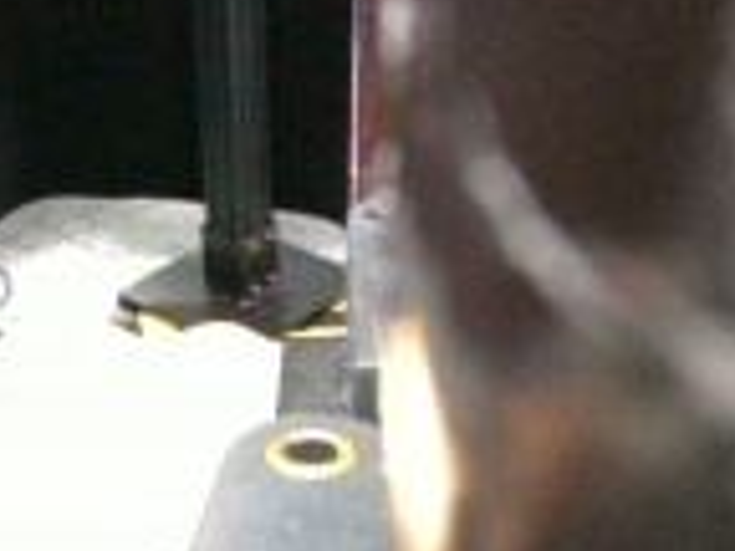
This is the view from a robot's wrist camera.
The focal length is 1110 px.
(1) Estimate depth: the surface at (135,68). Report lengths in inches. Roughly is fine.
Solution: I'd estimate 68 in.
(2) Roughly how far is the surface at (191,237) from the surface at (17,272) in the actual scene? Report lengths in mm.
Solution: Roughly 302 mm.
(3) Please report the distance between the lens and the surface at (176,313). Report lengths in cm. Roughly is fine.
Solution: Roughly 181 cm from the viewpoint.
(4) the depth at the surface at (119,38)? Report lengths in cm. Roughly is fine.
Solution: The surface at (119,38) sits about 170 cm away.
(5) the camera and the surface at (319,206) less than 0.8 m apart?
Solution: no
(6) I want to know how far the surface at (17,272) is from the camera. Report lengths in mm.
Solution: Around 1904 mm.
